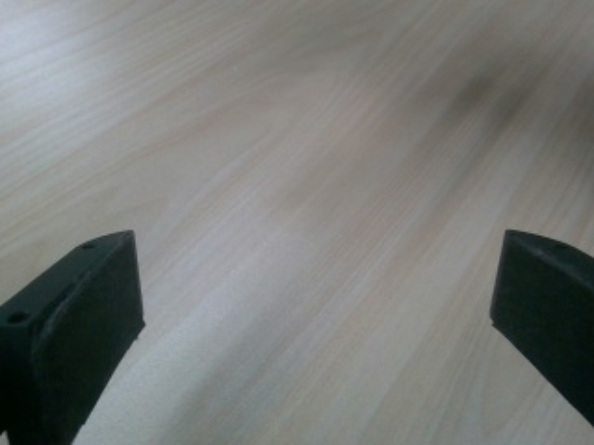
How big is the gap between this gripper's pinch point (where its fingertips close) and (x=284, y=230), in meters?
0.081

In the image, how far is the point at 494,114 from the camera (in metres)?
0.261

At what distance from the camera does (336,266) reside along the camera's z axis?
0.622ft

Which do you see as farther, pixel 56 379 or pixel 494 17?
pixel 494 17

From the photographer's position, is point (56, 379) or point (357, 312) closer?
point (56, 379)

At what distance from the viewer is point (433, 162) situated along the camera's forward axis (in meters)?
0.232

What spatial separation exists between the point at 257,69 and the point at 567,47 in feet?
0.783

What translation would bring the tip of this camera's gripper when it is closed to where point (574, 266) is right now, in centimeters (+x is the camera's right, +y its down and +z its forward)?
(4.8, 0.1, -3.7)

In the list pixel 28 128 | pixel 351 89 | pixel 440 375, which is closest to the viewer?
pixel 440 375

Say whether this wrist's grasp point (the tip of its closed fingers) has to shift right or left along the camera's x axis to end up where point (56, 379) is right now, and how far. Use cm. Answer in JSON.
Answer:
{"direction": "left", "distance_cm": 4.2}

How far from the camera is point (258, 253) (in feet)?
0.610

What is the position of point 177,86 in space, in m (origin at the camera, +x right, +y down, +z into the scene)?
(-0.070, -0.079, 0.230)

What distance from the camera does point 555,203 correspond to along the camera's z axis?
231 millimetres

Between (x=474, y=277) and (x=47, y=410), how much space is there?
0.186 metres

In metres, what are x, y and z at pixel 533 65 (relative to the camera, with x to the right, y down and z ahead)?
(0.168, -0.112, 0.294)

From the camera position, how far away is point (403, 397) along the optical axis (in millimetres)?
165

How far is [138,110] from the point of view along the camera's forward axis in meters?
0.217

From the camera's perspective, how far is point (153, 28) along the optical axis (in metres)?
0.252

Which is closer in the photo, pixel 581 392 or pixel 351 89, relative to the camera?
pixel 581 392

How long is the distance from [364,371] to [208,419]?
0.065 metres

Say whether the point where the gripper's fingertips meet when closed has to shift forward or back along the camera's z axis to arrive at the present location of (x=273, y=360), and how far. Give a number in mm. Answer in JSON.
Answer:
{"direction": "forward", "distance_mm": 49}

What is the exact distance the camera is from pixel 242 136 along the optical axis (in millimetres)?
219

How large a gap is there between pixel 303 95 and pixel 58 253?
158 mm

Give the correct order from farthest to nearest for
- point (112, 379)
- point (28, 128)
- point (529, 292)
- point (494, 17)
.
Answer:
point (494, 17) → point (28, 128) → point (112, 379) → point (529, 292)

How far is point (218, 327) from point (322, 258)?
5.7cm

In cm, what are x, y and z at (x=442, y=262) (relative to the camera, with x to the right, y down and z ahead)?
(7.1, 1.9, 20.0)

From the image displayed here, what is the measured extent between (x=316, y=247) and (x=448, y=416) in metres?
0.088
